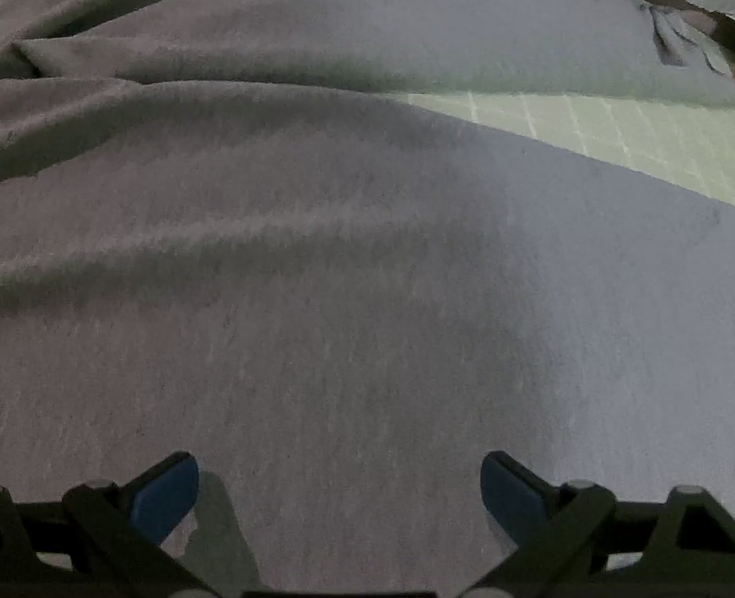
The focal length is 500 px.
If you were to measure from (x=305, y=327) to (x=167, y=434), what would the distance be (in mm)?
63

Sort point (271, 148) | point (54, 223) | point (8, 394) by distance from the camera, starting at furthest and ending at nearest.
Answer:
1. point (271, 148)
2. point (54, 223)
3. point (8, 394)

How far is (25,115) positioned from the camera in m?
0.202

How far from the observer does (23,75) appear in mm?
224

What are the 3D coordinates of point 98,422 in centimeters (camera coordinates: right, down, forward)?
(-9.1, 4.1, 15.0)

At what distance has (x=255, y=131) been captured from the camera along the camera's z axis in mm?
227

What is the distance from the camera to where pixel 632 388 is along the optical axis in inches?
7.96

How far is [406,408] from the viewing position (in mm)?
176

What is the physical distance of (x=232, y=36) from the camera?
26.7 centimetres

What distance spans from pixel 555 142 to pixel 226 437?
0.804 ft

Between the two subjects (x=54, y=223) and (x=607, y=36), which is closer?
(x=54, y=223)

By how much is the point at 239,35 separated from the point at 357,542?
0.277 m

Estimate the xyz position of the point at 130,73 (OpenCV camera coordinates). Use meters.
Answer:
(-0.128, -0.126, 0.235)

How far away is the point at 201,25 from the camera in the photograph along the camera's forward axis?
272 mm

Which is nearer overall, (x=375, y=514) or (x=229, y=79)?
(x=375, y=514)

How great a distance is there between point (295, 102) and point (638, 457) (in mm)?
232

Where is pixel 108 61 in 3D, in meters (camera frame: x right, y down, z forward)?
(-0.145, -0.139, 0.238)

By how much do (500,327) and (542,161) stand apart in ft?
0.377

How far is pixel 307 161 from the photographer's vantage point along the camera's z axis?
22.4cm

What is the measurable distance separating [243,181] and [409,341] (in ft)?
0.325

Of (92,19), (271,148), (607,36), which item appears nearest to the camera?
(271,148)

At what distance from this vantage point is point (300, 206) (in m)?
0.211

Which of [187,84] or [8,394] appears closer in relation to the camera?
[8,394]
